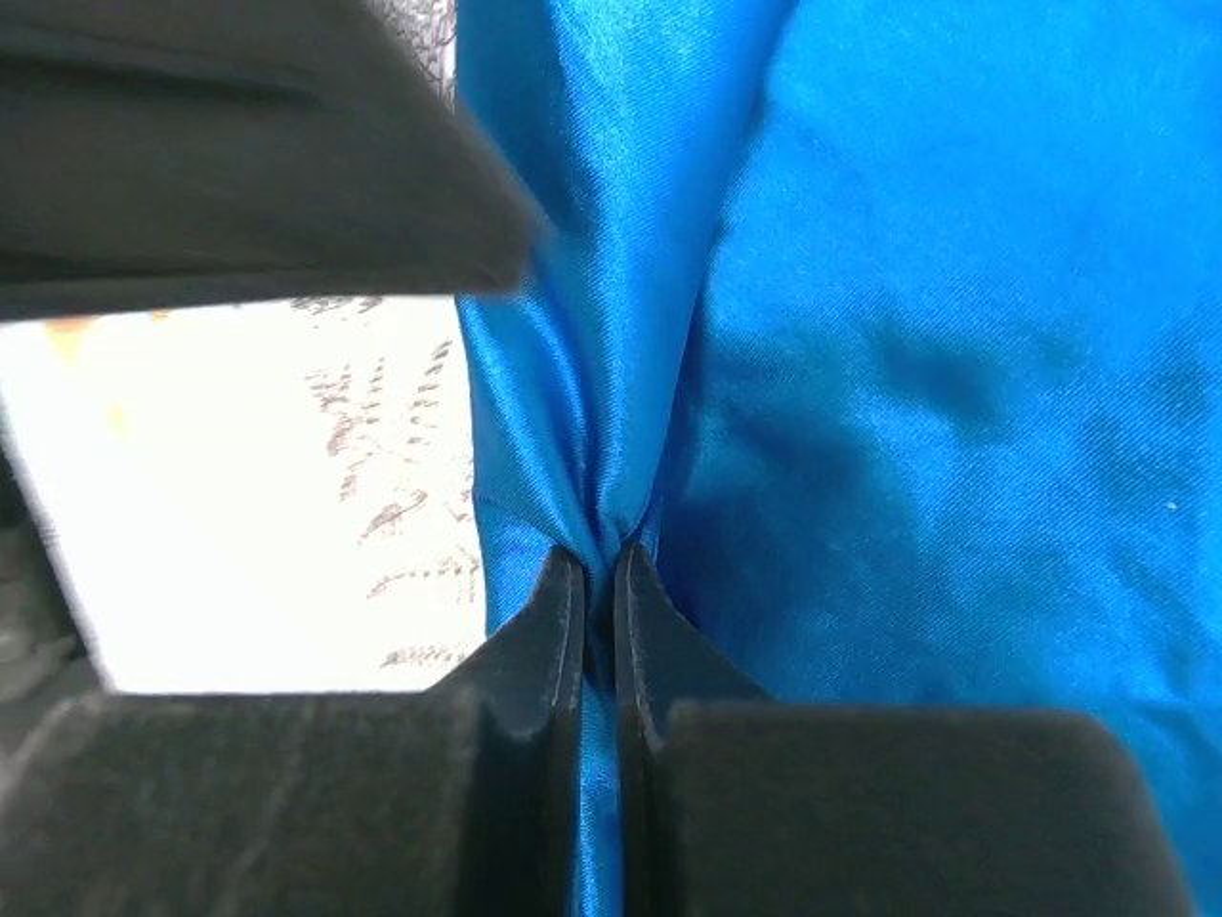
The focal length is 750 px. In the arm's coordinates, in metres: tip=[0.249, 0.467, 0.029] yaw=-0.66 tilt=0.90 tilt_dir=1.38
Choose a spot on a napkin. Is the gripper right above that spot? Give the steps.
Napkin: pixel (917, 383)
Where the gripper would land: (628, 554)
Offset right in the image ~ 0.056 m
Offset up in the image ~ 0.035 m
Image right, in the arm's axes = (cos(yaw), sin(yaw)) = (cos(-0.66), sin(-0.66)) = (0.790, -0.613)
Image up, in the arm's axes = (-sin(yaw), cos(yaw)) = (0.613, 0.790)
Move = offset right * image right + offset up * image up = 0.056 * (0.790, -0.613) + 0.035 * (0.613, 0.790) = (0.066, -0.007) m
New position = tip + move = (0.249, 0.467) + (0.066, -0.007) = (0.315, 0.460) m
Distance to move = sqrt(0.066**2 + (-0.007)**2) = 0.066 m
Lined up (within 0.02 m)? 0.066 >= 0.02, so no
